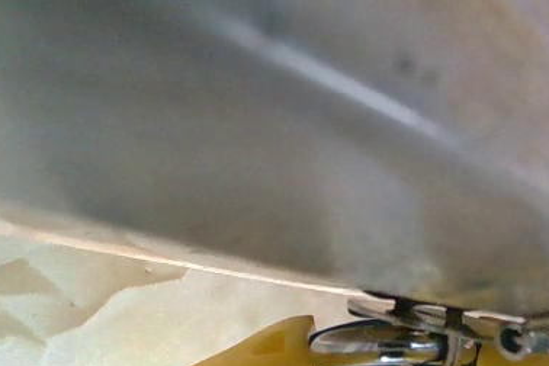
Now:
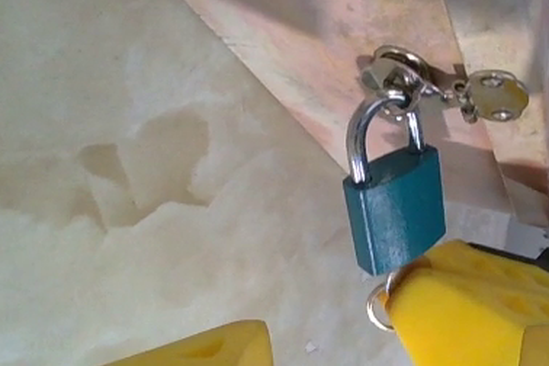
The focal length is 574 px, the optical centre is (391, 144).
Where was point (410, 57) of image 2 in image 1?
moved
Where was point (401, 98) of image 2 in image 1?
moved
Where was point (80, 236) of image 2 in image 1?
[9, 356]
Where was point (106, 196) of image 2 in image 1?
[31, 310]
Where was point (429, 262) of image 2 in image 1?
moved
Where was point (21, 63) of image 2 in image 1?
out of view
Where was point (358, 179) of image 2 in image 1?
moved
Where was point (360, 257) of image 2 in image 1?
moved
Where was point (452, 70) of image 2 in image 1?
moved
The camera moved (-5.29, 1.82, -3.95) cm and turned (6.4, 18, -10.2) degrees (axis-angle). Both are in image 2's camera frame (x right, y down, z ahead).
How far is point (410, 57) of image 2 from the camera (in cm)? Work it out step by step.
In image 1: it moved, so can't triangulate
Depth ≈ 12.2 cm
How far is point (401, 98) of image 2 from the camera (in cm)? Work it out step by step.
In image 1: it moved, so can't triangulate
Depth ≈ 12.8 cm
